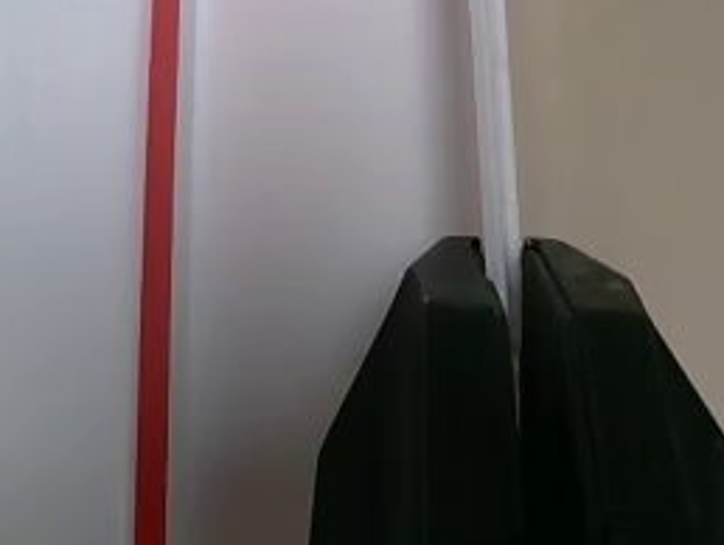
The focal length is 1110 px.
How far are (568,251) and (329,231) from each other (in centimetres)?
3.1

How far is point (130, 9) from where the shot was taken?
140 millimetres

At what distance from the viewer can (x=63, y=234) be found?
13.2cm

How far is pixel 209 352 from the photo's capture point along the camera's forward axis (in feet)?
0.41

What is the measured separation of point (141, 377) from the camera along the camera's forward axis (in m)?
0.12

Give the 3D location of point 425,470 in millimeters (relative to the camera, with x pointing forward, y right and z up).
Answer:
(80, 5, -14)

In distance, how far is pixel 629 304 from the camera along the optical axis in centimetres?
9.7

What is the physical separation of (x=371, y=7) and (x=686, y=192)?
4.4 cm

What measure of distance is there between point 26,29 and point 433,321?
0.07m

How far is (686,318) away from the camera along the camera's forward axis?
0.12 metres

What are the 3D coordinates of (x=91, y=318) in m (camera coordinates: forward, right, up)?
(0.127, -0.030, -0.005)

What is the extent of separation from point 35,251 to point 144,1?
3.4 cm

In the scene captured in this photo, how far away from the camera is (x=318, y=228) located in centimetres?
12.9

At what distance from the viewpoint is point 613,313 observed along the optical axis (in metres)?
0.10

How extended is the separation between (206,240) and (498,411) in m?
0.05

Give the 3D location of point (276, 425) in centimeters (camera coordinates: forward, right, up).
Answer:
(12.3, -0.9, -1.7)

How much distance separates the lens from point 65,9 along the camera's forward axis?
0.14 metres
